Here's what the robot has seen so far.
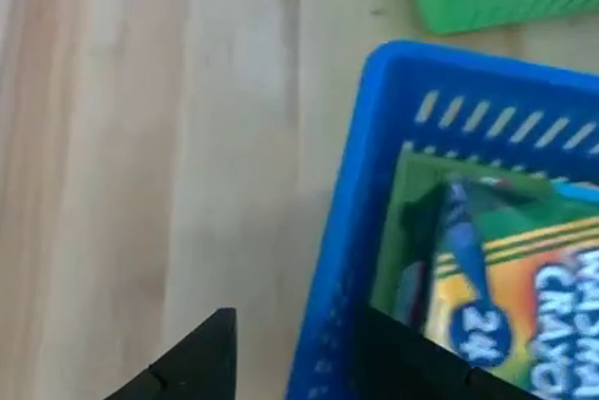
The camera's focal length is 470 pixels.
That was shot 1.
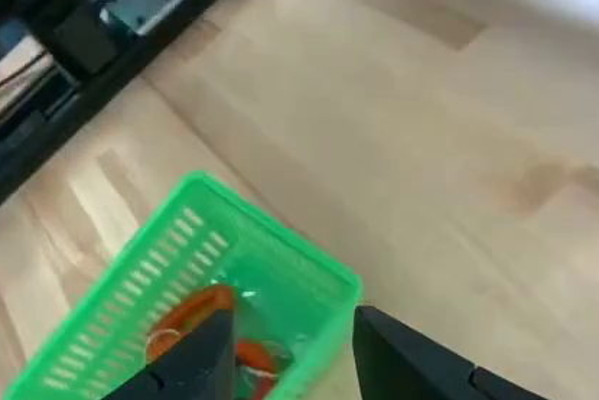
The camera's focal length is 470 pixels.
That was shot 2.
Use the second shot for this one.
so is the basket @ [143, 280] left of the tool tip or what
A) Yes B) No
A)
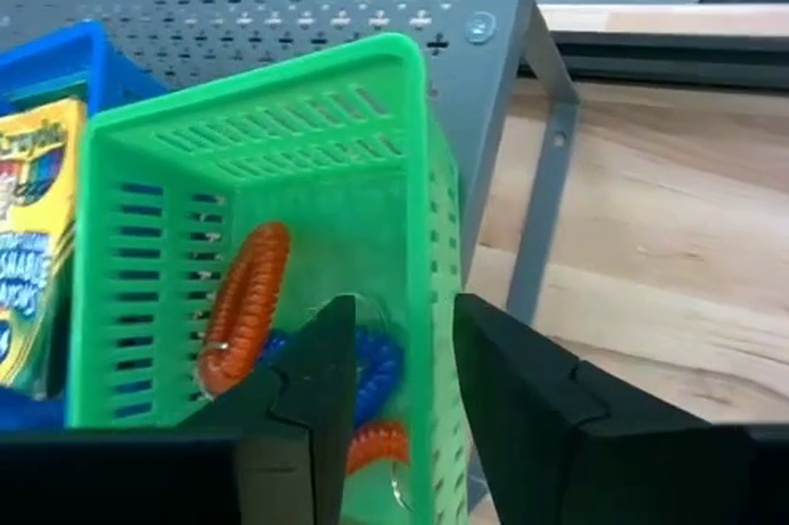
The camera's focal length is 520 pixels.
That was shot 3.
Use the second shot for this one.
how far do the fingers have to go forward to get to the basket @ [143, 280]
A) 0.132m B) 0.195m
A)
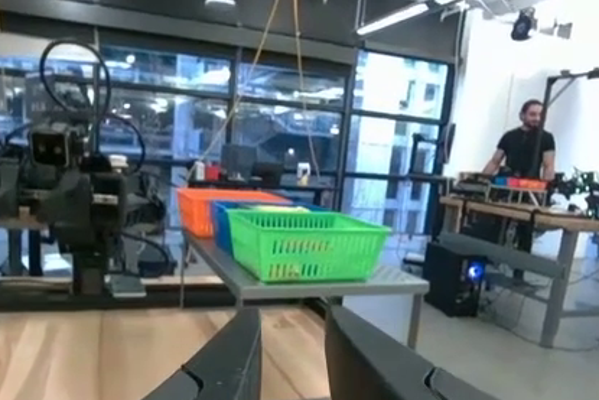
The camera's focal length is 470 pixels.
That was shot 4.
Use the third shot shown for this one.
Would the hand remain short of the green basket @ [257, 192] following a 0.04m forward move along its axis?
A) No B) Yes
B)
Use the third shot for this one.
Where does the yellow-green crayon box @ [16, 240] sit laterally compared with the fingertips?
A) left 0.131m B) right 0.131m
A)
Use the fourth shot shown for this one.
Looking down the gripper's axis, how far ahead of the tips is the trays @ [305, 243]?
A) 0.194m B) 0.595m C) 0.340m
C)
